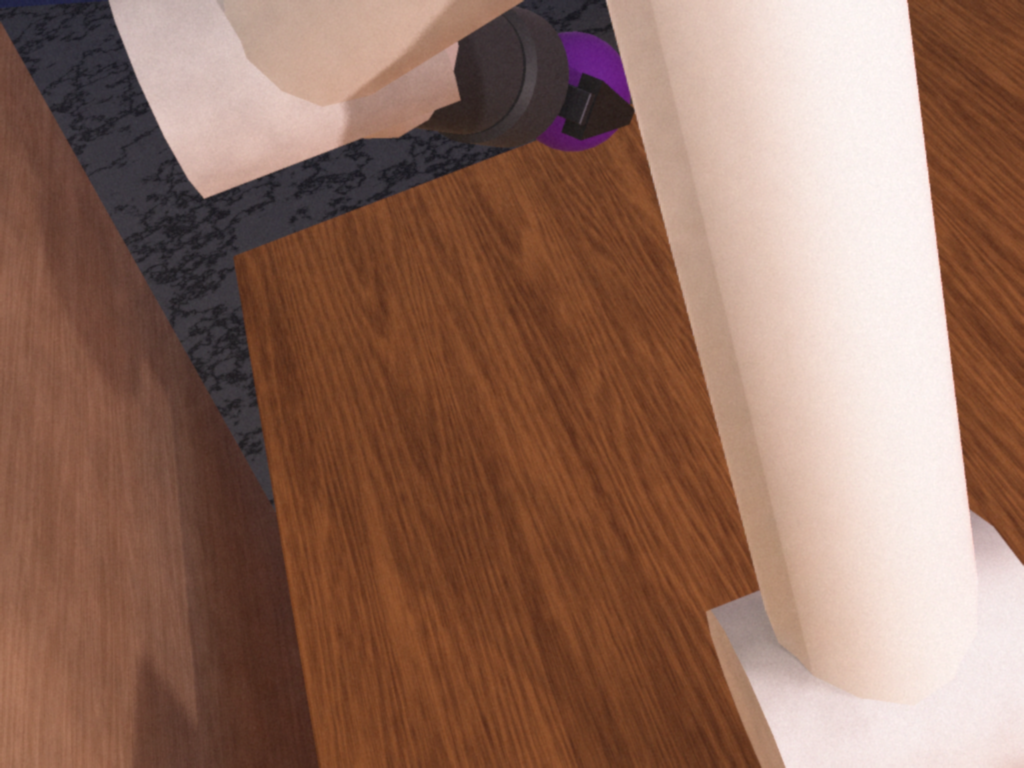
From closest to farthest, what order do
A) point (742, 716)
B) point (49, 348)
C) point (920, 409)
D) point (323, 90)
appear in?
point (920, 409), point (323, 90), point (742, 716), point (49, 348)

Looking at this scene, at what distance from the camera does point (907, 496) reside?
1.460 feet

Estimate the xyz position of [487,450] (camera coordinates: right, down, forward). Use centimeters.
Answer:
(-1.7, 4.6, 97.7)

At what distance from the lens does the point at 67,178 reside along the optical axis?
1122 millimetres

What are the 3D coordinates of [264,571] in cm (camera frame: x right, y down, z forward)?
(-23.0, 17.4, 129.6)

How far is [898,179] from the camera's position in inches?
15.08

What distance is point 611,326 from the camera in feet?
3.41

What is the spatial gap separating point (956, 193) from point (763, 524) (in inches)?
25.76

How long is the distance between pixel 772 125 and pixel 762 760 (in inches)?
12.33

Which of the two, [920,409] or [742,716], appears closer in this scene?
[920,409]

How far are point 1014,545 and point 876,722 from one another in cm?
33.3

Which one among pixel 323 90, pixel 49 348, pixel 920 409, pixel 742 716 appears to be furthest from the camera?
pixel 49 348

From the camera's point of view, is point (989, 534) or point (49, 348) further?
point (49, 348)

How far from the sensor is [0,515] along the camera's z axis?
709 mm

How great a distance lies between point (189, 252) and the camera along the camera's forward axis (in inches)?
101.73

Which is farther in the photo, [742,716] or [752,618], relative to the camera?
[742,716]

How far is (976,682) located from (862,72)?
25.0 centimetres

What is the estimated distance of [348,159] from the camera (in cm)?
267.9

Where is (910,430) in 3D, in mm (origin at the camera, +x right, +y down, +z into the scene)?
(123, 14, 430)

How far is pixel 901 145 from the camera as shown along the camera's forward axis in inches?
14.94

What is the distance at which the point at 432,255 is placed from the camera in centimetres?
117.5

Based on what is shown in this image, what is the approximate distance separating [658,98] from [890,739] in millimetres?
261

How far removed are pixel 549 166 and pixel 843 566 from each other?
811 mm
